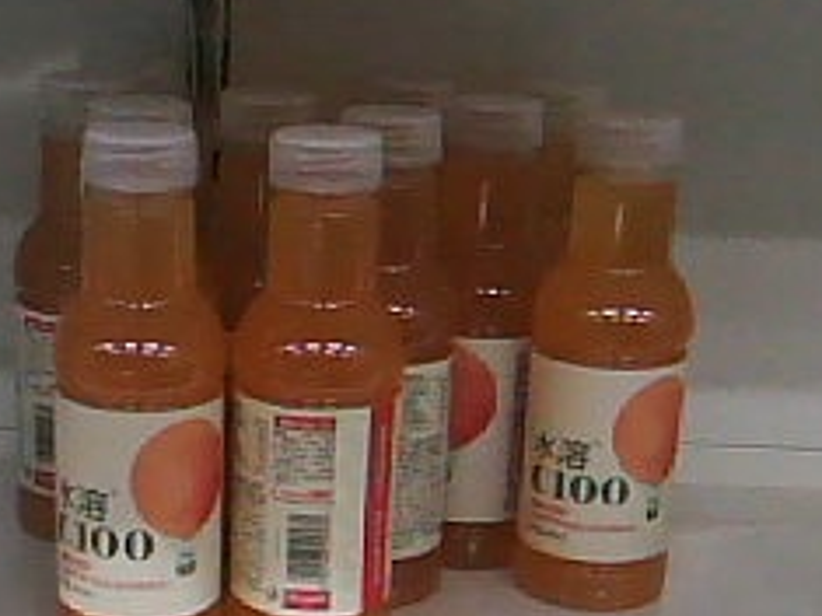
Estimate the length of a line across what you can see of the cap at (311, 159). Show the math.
Physical size ≈ 3.7 cm
Endpoints: (271, 159), (379, 159)
Apparent size = 379 − 271 = 108 px
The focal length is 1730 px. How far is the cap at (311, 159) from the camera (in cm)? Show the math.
Distance from the camera = focal length × physical size / apparent size = 1730 × 3.7 / 108 = 59.3 cm
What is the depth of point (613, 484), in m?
0.69
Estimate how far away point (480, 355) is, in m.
0.70
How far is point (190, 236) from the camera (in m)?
0.60
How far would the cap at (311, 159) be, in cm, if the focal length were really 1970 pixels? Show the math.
Distance from the camera = focal length × physical size / apparent size = 1970 × 3.7 / 108 = 67.5 cm
